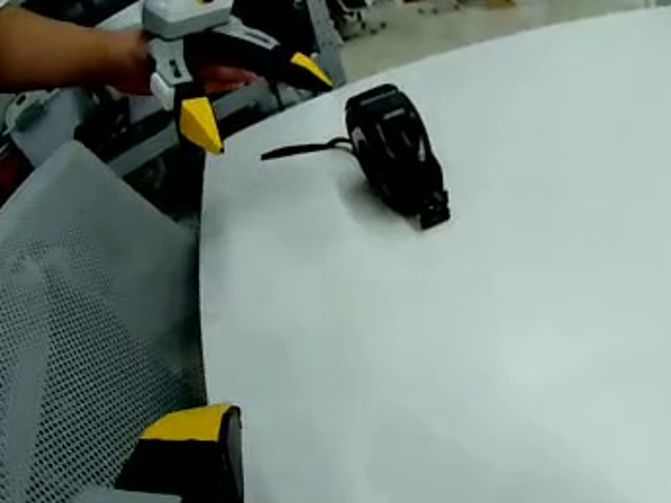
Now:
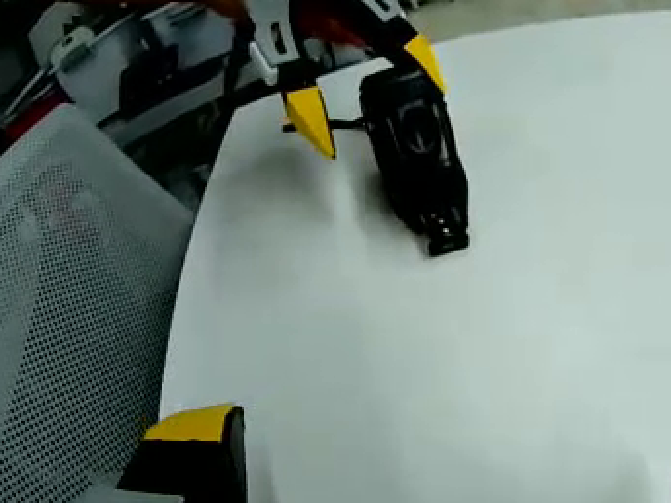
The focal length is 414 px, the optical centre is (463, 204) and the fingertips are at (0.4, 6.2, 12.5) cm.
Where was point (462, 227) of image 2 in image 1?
[444, 204]
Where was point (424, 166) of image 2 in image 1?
[406, 162]
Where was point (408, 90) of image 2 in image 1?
[390, 102]
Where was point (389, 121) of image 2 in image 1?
[378, 127]
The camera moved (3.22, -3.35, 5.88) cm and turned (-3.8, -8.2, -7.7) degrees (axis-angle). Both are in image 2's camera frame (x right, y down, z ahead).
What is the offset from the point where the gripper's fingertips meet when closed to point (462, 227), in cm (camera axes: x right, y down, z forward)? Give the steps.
In image 1: (444, 204)
Lens distortion: small
With the camera's turn undone = (444, 204) rotated by (3.8, 8.2, 7.7) degrees = (505, 178)
Shift in y = 178 - 227 = -49 px
Pixels from centre = 178 - 204 = -26 px
Depth = (focal length × move down - pixels from centre × move ahead) / shift = (414 × (-3.35) - (-26) × 5.88) / (-49) = (-1386.9 - (-152.88)) / (-49) = -1234.02 / (-49) = 25.2 cm
Right of the camera = (x - centre x) × depth / focal length = (462 - 463) × 25.2 / 414 = -0.1 cm
Down from the camera = (y - centre y) × depth / focal length = (227 - 204) × 25.2 / 414 = 1.4 cm
Offset = (right, down, depth) - fingertips = (-0.1, 1.4, 25.2) - (0.4, 6.2, 12.5) = (-0.5, -4.8, 12.7) cm
Between the fingers? no
